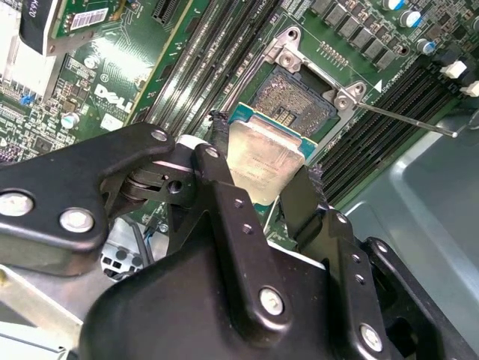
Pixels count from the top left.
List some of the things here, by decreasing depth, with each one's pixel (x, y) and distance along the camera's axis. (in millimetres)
- cylindrical capacitor: [69, 121]; 197 mm
- black RAM slot: [420, 94]; 191 mm
- cylindrical capacitor: [92, 62]; 181 mm
- white plastic connector: [472, 90]; 172 mm
- cylindrical capacitor: [424, 46]; 169 mm
- green computer motherboard: [168, 64]; 167 mm
- white plastic connector: [454, 70]; 166 mm
- cylindrical capacitor: [408, 19]; 161 mm
- green expansion card: [74, 16]; 116 mm

